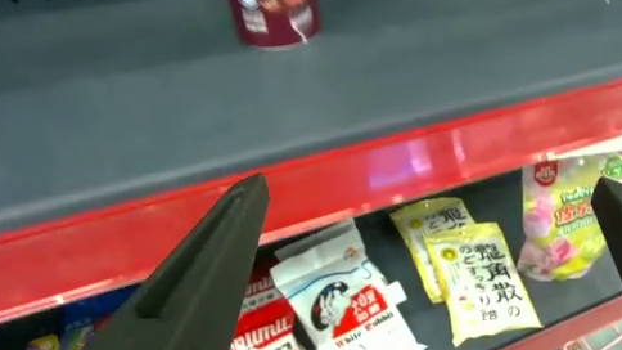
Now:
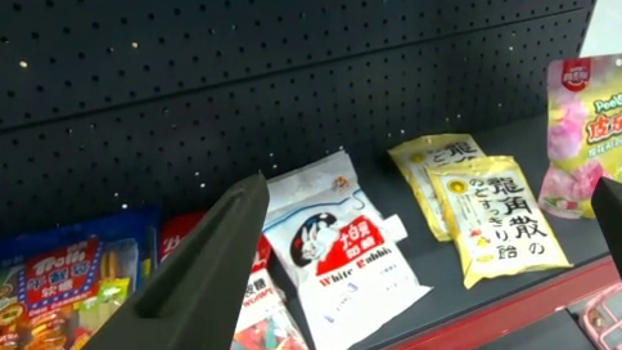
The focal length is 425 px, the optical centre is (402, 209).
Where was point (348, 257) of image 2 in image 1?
[358, 322]
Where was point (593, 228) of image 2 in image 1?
[562, 288]
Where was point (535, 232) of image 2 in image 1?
[513, 296]
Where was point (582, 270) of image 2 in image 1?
[552, 329]
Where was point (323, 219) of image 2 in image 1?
[337, 287]
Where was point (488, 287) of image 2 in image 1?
[474, 344]
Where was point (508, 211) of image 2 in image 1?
[491, 277]
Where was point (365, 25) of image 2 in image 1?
hidden
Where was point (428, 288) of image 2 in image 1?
[424, 346]
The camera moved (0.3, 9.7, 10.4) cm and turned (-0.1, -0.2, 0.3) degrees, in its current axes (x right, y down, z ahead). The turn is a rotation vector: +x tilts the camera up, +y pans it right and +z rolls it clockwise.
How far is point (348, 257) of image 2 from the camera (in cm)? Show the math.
Match in image 1: (358, 322)
Lens distortion: small
With the camera's turn undone = (358, 322) rotated by (0.1, 0.2, -0.3) degrees = (360, 321)
Disparity in y = 321 − 257 = 64 px
Pixels from centre = 321 − 209 = 112 px
Depth = (focal length × move down − pixels from centre × move ahead) ÷ disparity = (425 × 9.7 − 112 × 10.4) ÷ 64 = (4122.5 − 1164.8) ÷ 64 = 2957.7 ÷ 64 = 46.2 cm
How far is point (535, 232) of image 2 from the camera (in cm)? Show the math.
Match in image 1: (513, 296)
Lens distortion: small
With the camera's turn undone = (513, 296) rotated by (0.1, 0.2, -0.3) degrees = (515, 295)
Disparity in y = 295 − 232 = 63 px
Pixels from centre = 295 − 209 = 86 px
Depth = (focal length × move down − pixels from centre × move ahead) ÷ disparity = (425 × 9.7 − 86 × 10.4) ÷ 63 = (4122.5 − 894.4) ÷ 63 = 3228.1 ÷ 63 = 51.2 cm
